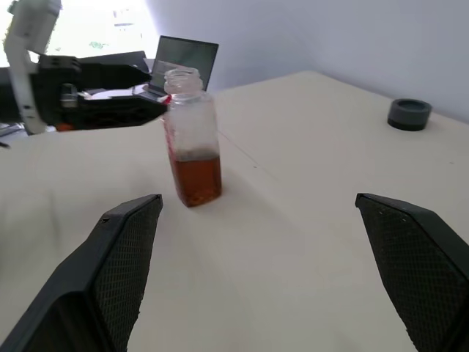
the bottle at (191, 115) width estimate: 6 centimetres.
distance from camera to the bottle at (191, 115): 32 centimetres.
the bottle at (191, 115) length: 16 centimetres.
